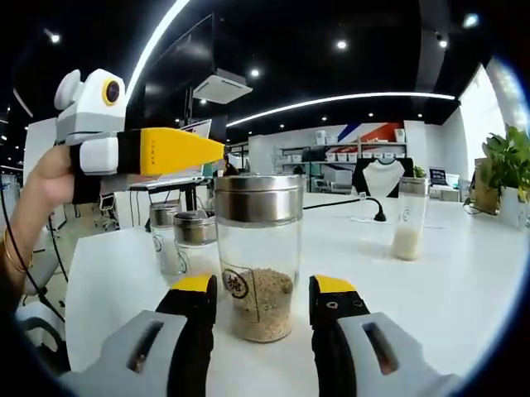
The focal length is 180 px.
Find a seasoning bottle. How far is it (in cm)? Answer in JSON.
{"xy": [258, 252], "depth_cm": 8.9}
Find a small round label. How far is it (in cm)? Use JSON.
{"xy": [236, 284], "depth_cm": 9.4}
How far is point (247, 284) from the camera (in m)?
0.09
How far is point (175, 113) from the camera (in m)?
3.80
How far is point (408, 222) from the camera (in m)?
0.19
